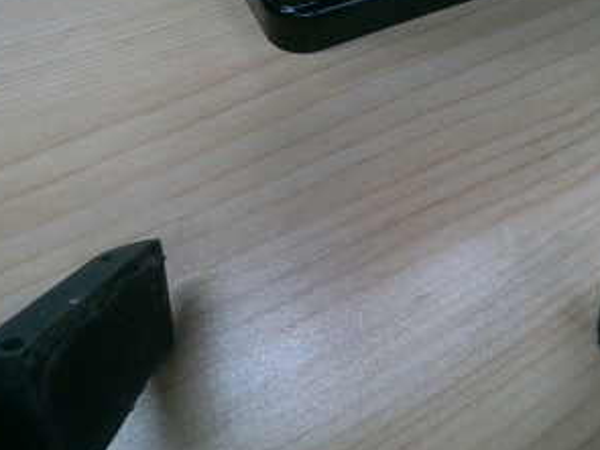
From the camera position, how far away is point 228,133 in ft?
0.418

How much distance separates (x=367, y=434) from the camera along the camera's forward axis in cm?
9.1

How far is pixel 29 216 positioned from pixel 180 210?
0.039 m

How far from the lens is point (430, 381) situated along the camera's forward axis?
0.095 meters

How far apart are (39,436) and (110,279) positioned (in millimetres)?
23

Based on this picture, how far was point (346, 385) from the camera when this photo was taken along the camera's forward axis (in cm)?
9.6

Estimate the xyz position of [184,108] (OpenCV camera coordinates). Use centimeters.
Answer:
(-3.3, -3.4, 13.2)

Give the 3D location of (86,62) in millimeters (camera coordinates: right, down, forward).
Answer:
(-66, -51, 143)

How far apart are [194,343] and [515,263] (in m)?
0.079

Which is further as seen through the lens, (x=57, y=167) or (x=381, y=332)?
(x=57, y=167)

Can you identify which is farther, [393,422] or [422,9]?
[422,9]

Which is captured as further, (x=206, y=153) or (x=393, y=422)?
(x=206, y=153)

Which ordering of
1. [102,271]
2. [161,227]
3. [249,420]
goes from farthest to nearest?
[161,227] > [249,420] > [102,271]

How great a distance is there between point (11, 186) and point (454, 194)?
0.390ft

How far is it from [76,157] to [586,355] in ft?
0.457

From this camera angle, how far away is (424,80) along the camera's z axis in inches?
5.15

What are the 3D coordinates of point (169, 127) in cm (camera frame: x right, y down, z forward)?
(-3.7, -2.8, 13.0)

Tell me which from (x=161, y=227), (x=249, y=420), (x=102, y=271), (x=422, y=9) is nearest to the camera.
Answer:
(x=102, y=271)

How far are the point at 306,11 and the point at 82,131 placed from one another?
73 millimetres

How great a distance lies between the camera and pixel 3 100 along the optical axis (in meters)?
0.139

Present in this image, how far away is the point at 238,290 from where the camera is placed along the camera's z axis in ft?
0.353

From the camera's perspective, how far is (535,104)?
0.407 feet

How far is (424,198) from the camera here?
114 mm
